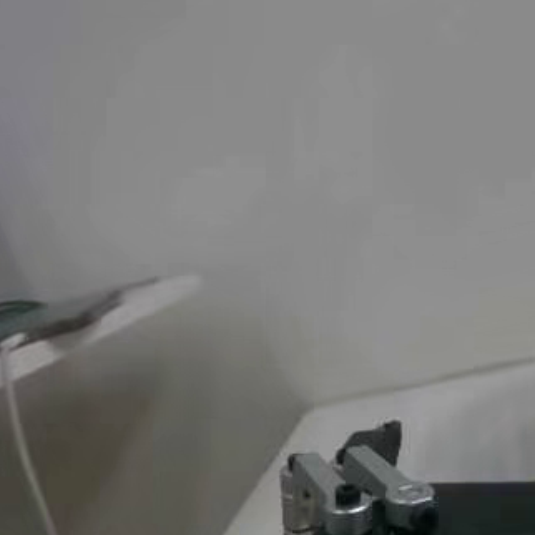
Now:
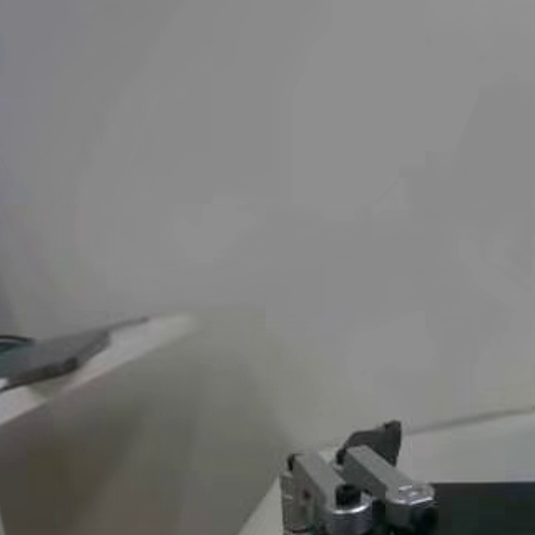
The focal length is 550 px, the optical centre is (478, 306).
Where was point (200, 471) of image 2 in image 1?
[218, 427]
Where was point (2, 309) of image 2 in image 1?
[15, 276]
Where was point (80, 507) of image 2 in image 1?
[106, 465]
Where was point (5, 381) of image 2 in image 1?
[23, 336]
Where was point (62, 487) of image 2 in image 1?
[87, 447]
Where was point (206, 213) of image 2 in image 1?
[207, 173]
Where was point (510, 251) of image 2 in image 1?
[514, 201]
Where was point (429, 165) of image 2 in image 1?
[428, 115]
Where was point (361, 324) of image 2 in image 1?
[367, 279]
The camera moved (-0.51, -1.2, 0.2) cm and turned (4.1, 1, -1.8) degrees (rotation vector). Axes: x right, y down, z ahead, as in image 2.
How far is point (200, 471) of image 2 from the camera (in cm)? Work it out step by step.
Match in image 1: (218, 427)
Lens distortion: small
Without the rotation = (218, 427) rotated by (-4.1, -1, 1.8) degrees = (197, 462)
Disparity in y = 462 − 471 = -9 px, too small to triangulate
Depth by eye ≈ 73.3 cm
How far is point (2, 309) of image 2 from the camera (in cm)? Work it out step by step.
Match in image 1: (15, 276)
Lens distortion: too large to triangulate
Depth by eye ≈ 69.1 cm
